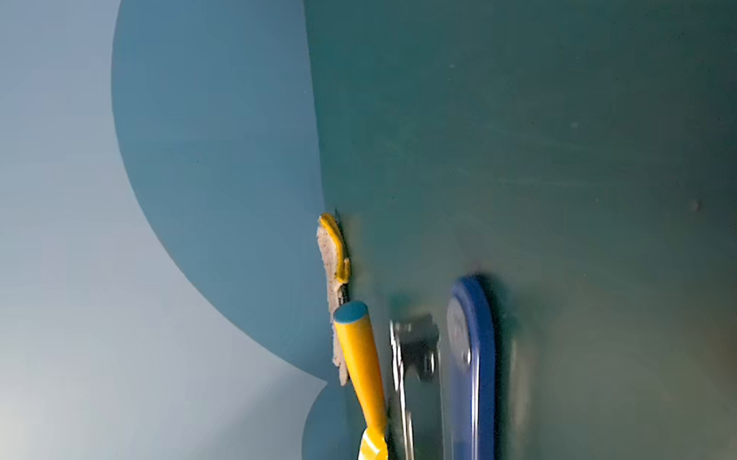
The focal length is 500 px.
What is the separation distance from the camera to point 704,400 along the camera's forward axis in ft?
0.296

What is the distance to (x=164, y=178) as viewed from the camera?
0.615 metres

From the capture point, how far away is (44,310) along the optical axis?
2.050ft

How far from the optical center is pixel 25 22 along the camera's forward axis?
21.96 inches

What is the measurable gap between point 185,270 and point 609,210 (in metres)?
0.596

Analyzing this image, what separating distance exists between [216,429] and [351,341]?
40.8cm

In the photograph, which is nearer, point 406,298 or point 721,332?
point 721,332

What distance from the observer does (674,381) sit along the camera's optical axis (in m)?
0.098

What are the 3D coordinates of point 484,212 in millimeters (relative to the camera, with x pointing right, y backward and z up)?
(44, -182, 7)

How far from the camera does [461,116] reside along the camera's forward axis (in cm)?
19.1

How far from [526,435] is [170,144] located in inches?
21.01

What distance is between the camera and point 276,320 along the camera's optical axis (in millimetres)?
683

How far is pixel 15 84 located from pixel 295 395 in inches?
17.47

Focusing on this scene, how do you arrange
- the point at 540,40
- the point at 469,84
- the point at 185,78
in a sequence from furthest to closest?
1. the point at 185,78
2. the point at 469,84
3. the point at 540,40

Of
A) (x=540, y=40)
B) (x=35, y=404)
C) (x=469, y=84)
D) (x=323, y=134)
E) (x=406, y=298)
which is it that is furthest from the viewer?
(x=35, y=404)

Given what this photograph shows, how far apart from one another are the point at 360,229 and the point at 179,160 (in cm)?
28.6

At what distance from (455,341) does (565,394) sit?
6.5 cm

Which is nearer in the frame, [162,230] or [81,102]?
[81,102]

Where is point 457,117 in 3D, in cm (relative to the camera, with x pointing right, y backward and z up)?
(3.6, -19.3, 4.2)

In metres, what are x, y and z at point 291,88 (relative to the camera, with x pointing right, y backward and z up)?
(-0.083, -0.617, 0.158)

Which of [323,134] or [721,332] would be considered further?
[323,134]

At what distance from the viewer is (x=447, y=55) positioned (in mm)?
195

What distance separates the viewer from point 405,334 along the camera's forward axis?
272mm
